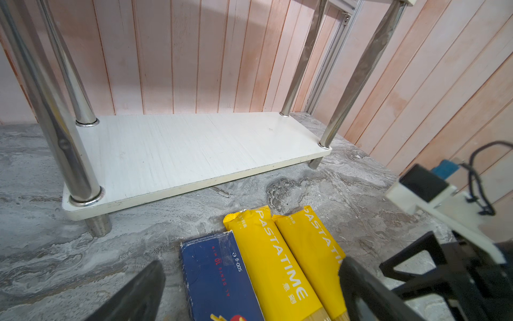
How big is the gap between the gripper tips and the chrome leg at pixel column 84, row 115? Measured from the fingertips, the chrome leg at pixel column 84, row 115 is 34.6 centimetres away.
how far forward must the claw go to be level with the yellow bag at pixel column 318, row 253 Measured along the approach axis, the fingertips are short of the yellow bag at pixel column 318, row 253 by 12.4 centimetres.
Do you need to move left to be aligned with the yellow bag at pixel column 318, row 253? Yes or no? no
How far are you from the narrow spaghetti box at pixel column 221, row 298? Measure from the fingertips. Distance from the claw tips to the narrow spaghetti box at pixel column 221, row 298 is estimated at 12.5 centimetres.
